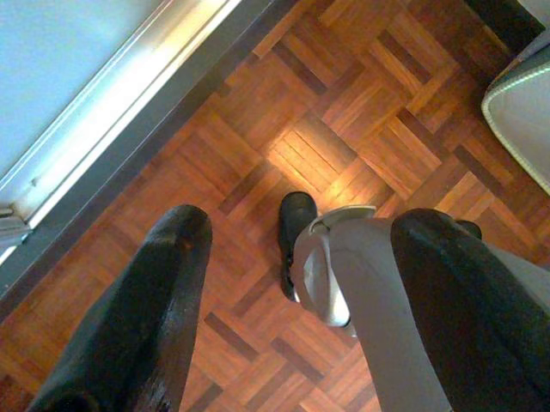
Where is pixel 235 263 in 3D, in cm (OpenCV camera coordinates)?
(-7.6, 10.7, 63.6)

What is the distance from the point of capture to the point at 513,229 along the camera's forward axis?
0.66 meters

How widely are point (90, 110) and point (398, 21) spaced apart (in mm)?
531

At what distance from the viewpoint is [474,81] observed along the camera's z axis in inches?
24.88

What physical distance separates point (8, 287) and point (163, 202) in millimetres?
273

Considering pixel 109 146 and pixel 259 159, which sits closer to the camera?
pixel 109 146

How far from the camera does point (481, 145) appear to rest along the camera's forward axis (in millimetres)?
640

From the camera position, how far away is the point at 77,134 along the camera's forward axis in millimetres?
479

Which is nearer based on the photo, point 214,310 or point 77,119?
point 77,119

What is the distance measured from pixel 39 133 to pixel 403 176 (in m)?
0.57

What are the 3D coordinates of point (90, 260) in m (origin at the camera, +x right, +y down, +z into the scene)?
(-0.327, 0.097, 0.608)

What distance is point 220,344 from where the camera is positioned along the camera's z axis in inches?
25.28

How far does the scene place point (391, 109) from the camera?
0.63m

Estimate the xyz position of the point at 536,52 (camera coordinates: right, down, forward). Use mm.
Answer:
(360, -212, 486)

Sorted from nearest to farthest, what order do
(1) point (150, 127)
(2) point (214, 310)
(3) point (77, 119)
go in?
(3) point (77, 119) → (1) point (150, 127) → (2) point (214, 310)

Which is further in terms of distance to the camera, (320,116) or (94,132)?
(320,116)

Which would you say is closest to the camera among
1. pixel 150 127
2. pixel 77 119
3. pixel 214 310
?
pixel 77 119

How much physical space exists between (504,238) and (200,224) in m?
0.72

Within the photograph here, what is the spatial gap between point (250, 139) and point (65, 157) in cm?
28.7

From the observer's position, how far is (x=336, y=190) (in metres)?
0.64

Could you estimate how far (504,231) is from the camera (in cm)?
65.5

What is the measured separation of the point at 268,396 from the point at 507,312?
68.2 cm

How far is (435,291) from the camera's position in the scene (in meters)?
0.08
